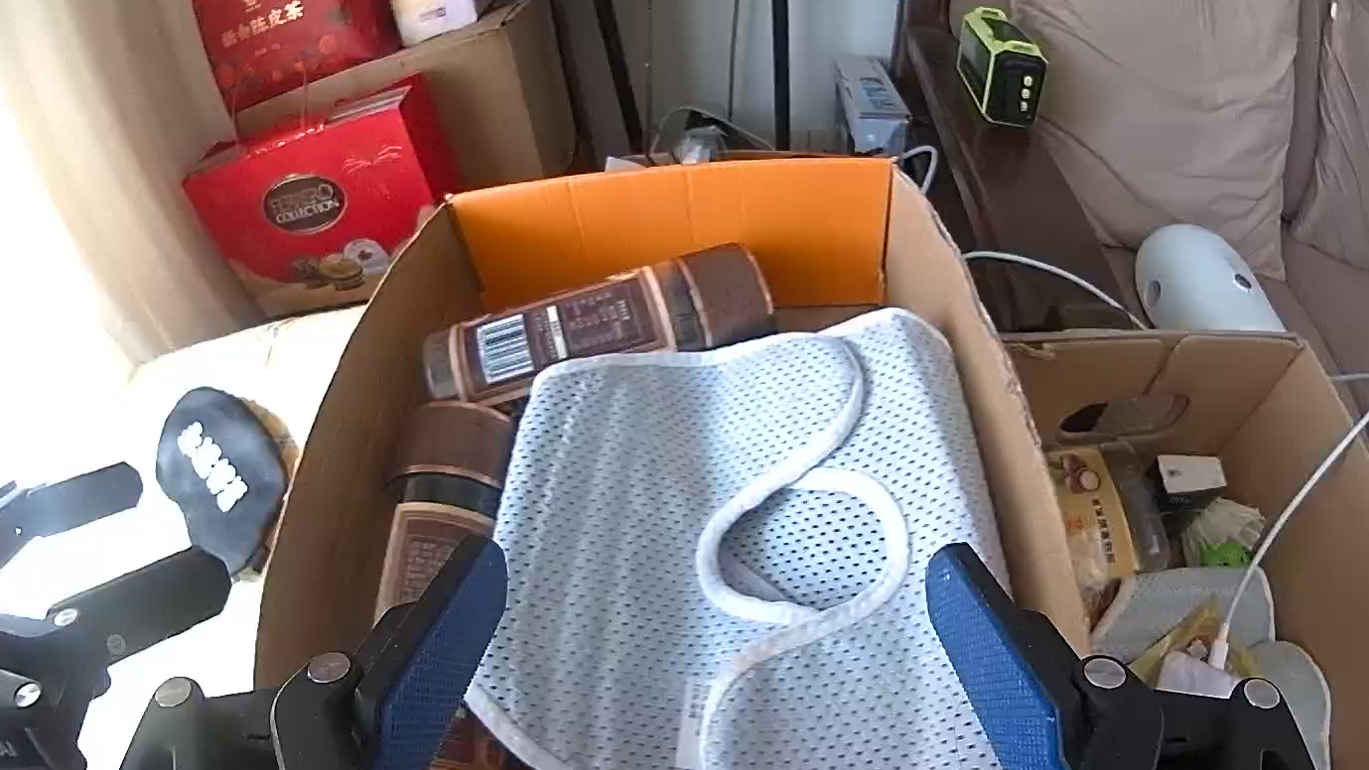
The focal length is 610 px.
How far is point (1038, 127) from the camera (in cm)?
59.1
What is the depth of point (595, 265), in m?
0.323
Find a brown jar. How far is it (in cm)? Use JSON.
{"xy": [707, 298], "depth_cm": 27.2}
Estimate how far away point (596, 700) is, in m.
0.166
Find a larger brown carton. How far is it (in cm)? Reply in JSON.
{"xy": [839, 235], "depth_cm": 30.9}
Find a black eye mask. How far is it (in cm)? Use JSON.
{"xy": [221, 468], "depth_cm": 28.7}
